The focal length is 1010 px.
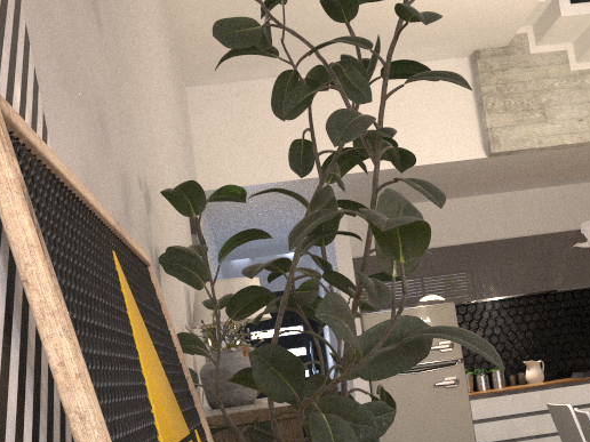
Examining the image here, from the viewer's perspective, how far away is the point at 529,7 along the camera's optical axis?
22.8 feet

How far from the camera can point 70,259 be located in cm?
125

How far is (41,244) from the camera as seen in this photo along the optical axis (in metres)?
1.02

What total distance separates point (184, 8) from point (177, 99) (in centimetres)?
56

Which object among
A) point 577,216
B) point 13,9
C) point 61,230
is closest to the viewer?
point 61,230

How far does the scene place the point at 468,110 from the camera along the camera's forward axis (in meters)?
7.88

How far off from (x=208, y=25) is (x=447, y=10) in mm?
1616

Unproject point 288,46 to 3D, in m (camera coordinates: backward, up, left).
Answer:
(-7.16, 1.23, 0.04)

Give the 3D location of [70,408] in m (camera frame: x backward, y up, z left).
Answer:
(-0.99, -0.18, 0.22)

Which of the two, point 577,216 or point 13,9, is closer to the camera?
point 13,9

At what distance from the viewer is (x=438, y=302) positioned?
9.17 meters

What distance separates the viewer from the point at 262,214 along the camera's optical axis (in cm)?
914

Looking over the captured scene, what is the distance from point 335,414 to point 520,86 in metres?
5.89

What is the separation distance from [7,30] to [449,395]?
25.4 feet

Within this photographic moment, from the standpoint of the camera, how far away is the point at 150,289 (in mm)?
2337

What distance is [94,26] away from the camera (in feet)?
8.45

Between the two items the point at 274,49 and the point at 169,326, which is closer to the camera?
the point at 169,326

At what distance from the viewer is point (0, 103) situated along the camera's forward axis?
1.08 metres

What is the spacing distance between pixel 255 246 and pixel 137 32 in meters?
7.43

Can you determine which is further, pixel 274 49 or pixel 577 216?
pixel 577 216

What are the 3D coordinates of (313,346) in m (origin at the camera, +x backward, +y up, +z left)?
(-12.29, -1.53, -0.23)

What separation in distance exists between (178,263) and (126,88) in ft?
2.28

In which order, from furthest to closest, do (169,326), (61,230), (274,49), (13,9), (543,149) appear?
(543,149) > (274,49) > (169,326) > (13,9) > (61,230)
